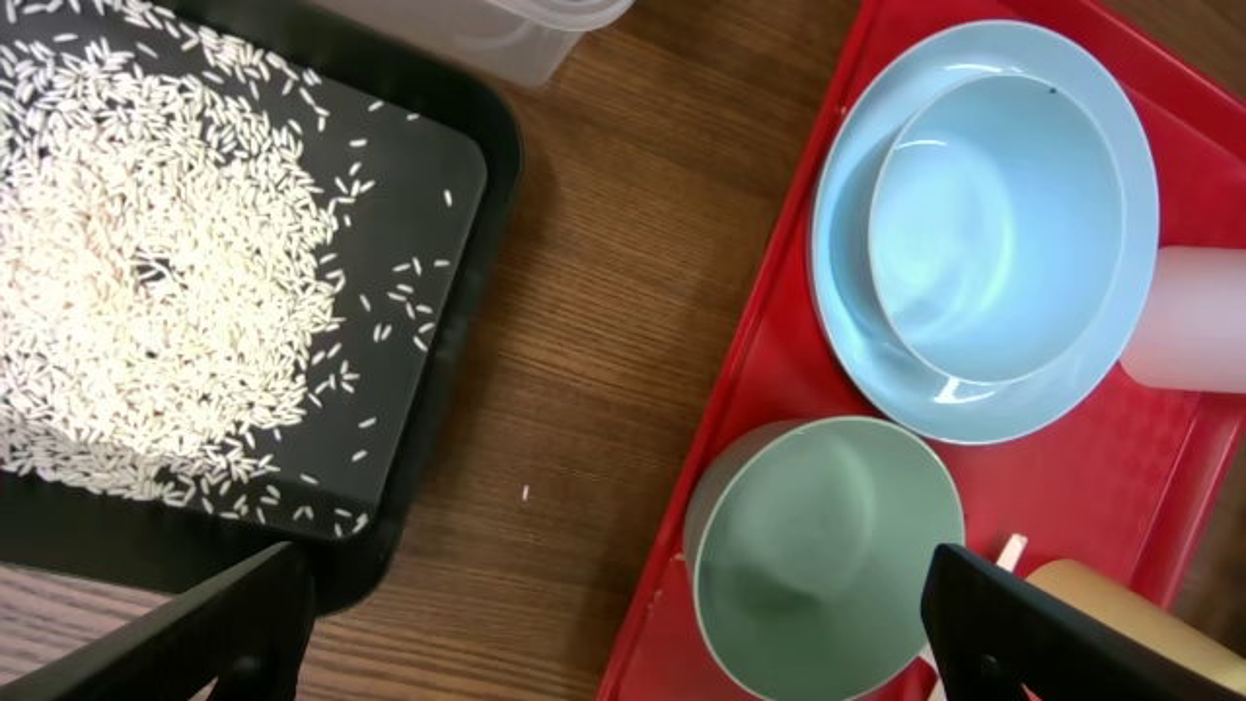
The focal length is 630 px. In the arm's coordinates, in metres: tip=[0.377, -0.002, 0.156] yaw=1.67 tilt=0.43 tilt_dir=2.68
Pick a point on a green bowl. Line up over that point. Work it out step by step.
Green bowl: at (824, 509)
Spot straight below the gripper: (522, 397)
Offset right in the image ≈ 0.138 m
Offset up in the image ≈ -0.055 m
Image right, in the arm's axes = (cos(yaw), sin(yaw)) = (cos(1.67), sin(1.67)) = (-0.099, 0.995)
Image up, in the arm's axes = (-sin(yaw), cos(yaw)) = (-0.995, -0.099)
Move = offset right × image right + offset up × image up = 0.138 × (-0.099, 0.995) + (-0.055) × (-0.995, -0.099) = (0.041, 0.143) m
Target = tip + move = (0.377, -0.002) + (0.041, 0.143) = (0.418, 0.141) m
Distance to move = √(0.041² + 0.143²) = 0.149 m
Already lined up (within 0.02 m)? 0.149 ≥ 0.02, so no
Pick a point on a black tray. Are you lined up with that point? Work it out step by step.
Black tray: at (148, 546)
Spot straight below the gripper: (522, 397)
Offset right in the image ≈ -0.128 m
Offset up in the image ≈ -0.045 m
Image right, in the arm's axes = (cos(yaw), sin(yaw)) = (cos(1.67), sin(1.67)) = (-0.099, 0.995)
Image up, in the arm's axes = (-sin(yaw), cos(yaw)) = (-0.995, -0.099)
Move = offset right × image right + offset up × image up = -0.128 × (-0.099, 0.995) + (-0.045) × (-0.995, -0.099) = (0.057, -0.123) m
Target = tip + move = (0.377, -0.002) + (0.057, -0.123) = (0.434, -0.125) m
Distance to move = √(0.057² + (-0.123)²) = 0.136 m
Lined up (within 0.02 m)? 0.136 ≥ 0.02, so no
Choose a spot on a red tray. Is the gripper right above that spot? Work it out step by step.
Red tray: at (1100, 485)
Spot straight below the gripper: (522, 397)
Offset right in the image ≈ 0.308 m
Offset up in the image ≈ -0.057 m
Image right, in the arm's axes = (cos(yaw), sin(yaw)) = (cos(1.67), sin(1.67)) = (-0.099, 0.995)
Image up, in the arm's axes = (-sin(yaw), cos(yaw)) = (-0.995, -0.099)
Move = offset right × image right + offset up × image up = 0.308 × (-0.099, 0.995) + (-0.057) × (-0.995, -0.099) = (0.026, 0.312) m
Target = tip + move = (0.377, -0.002) + (0.026, 0.312) = (0.403, 0.310) m
Distance to move = √(0.026² + 0.312²) = 0.313 m
Lined up (within 0.02 m)? 0.313 ≥ 0.02, so no
